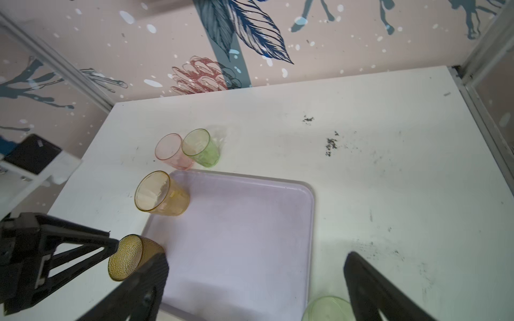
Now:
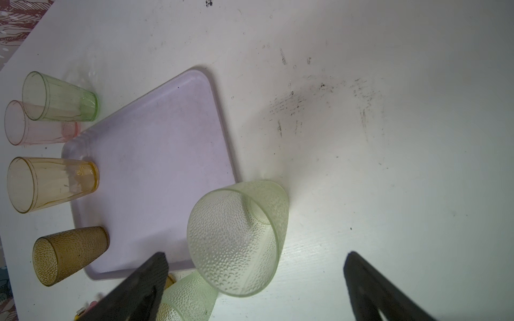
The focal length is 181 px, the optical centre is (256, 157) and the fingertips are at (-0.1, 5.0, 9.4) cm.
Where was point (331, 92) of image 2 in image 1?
[401, 260]
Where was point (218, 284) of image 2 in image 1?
out of view
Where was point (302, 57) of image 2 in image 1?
[385, 224]
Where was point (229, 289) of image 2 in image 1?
out of view
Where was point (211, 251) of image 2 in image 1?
out of view
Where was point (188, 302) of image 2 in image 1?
out of view
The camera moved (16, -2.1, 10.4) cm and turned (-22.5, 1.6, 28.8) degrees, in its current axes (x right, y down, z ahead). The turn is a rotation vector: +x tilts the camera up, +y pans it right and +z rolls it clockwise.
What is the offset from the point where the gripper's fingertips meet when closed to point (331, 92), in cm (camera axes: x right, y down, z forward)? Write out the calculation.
In image 1: (401, 260)
Lens distortion: small
Without the rotation = (401, 260) rotated by (22.5, -1.6, -28.8) degrees = (397, 110)
Parallax in x = 397 - 331 = 66 px
Pixels from centre = 397 - 256 = 141 px
Depth = (focal length · move right - pixels from centre · move ahead) / parallax = (181 · 16 - 141 · 10.4) / 66 = (2896 - 1466.4) / 66 = 1429.6 / 66 = 21.7 cm
Right of the camera ≈ 9.0 cm
Down from the camera ≈ -7.3 cm
From the fingertips = (right, down, depth) - fingertips = (9.0, -7.3, 21.7) - (-0.1, 5.0, 9.4) = (9.1, -12.3, 12.3) cm
Between the fingers? no
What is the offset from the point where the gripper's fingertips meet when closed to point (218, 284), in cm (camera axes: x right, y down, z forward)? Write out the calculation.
In image 1: out of view, so can't triangulate
Estimated depth ≈ 14.2 cm
Right of the camera ≈ -3.0 cm
Down from the camera ≈ 9.3 cm
From the fingertips = (right, down, depth) - fingertips = (-3.0, 9.3, 14.2) - (-0.1, 5.0, 9.4) = (-2.9, 4.3, 4.8) cm
Between the fingers? no
